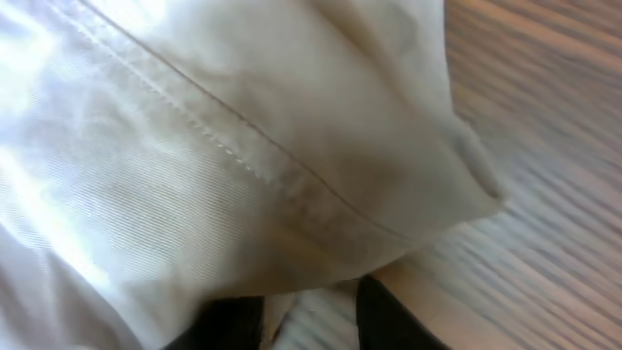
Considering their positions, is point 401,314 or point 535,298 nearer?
point 401,314

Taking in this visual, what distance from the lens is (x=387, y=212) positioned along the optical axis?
10.7 centimetres

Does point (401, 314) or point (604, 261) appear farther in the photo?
point (604, 261)

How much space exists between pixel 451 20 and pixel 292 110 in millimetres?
62

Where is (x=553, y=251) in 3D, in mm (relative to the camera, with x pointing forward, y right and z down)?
(101, 78, 25)

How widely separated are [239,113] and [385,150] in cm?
5.0

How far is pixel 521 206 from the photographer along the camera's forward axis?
0.338 feet

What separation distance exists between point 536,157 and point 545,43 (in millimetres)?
37

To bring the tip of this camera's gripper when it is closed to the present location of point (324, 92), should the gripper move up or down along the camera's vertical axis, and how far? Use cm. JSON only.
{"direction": "up", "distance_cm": 6.2}

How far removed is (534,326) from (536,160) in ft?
0.179

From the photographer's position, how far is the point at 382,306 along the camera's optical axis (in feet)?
0.233

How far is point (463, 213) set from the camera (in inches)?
4.17

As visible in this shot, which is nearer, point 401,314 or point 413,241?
point 401,314

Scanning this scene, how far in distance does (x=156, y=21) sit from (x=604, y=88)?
15.4 centimetres

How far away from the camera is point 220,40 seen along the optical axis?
0.113 meters

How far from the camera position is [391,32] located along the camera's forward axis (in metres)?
0.108

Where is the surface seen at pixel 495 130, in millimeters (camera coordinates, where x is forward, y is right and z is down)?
(104, 61, -15)

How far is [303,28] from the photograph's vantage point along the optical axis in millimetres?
110

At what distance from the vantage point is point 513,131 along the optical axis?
0.103 m

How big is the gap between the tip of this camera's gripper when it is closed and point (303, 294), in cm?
2.5

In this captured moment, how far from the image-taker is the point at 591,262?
0.327 feet

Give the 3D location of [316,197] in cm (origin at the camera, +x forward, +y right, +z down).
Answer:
(10.4, 0.1, 0.7)

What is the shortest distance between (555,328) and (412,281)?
4.7 centimetres

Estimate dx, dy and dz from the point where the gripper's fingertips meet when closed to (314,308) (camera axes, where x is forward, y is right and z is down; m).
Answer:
(0.021, 0.002, 0.015)

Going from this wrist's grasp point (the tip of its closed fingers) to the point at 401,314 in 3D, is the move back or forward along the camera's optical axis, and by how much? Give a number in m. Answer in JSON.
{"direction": "back", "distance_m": 0.028}
